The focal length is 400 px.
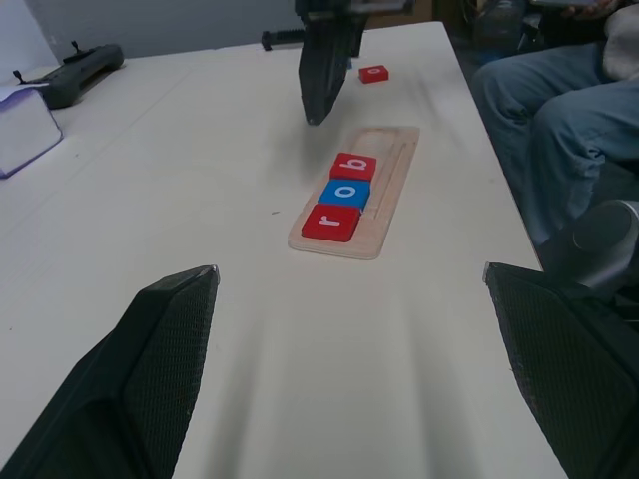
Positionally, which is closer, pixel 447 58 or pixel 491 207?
pixel 491 207

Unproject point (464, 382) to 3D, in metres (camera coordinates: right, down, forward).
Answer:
(0.063, 0.062, 0.172)

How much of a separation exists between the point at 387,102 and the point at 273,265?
0.26m

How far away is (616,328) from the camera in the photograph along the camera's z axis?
65 mm

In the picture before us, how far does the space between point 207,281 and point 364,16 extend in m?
0.24

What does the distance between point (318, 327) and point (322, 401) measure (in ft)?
0.13

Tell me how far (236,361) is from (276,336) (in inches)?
0.92

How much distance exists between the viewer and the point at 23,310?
244mm

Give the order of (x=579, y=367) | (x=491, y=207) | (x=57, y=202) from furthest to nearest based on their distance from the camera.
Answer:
(x=57, y=202) → (x=491, y=207) → (x=579, y=367)

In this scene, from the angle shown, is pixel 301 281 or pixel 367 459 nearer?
pixel 367 459

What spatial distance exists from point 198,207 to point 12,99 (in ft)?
0.96

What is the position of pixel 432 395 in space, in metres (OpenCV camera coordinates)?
(0.049, 0.066, 0.169)

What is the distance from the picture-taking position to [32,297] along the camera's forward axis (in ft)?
0.83

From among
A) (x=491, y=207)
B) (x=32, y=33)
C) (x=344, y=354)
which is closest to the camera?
(x=344, y=354)

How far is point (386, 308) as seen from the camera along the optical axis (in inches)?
8.20

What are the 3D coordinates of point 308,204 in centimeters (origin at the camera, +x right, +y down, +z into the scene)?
(-0.9, -2.8, 28.9)

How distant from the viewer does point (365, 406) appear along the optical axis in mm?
170

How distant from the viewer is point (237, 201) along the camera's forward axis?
1.001 feet

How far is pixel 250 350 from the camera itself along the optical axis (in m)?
0.20

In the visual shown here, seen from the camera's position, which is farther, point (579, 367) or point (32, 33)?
point (32, 33)

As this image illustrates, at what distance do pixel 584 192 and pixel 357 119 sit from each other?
76.9cm

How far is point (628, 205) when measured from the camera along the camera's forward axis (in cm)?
33.3

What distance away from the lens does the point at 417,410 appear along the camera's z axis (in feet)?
0.54
